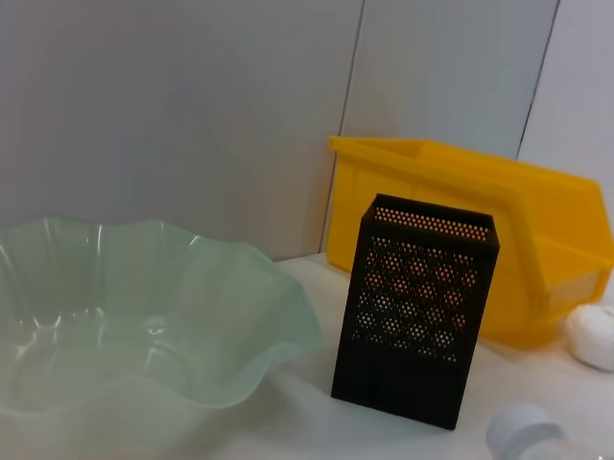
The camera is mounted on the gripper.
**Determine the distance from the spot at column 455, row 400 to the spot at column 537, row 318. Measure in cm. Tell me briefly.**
Best guess: 12.6 cm.

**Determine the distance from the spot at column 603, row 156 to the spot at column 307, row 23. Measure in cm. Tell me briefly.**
Best guess: 48.1 cm.

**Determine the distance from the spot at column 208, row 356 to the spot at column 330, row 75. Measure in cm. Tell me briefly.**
Best guess: 27.6 cm.

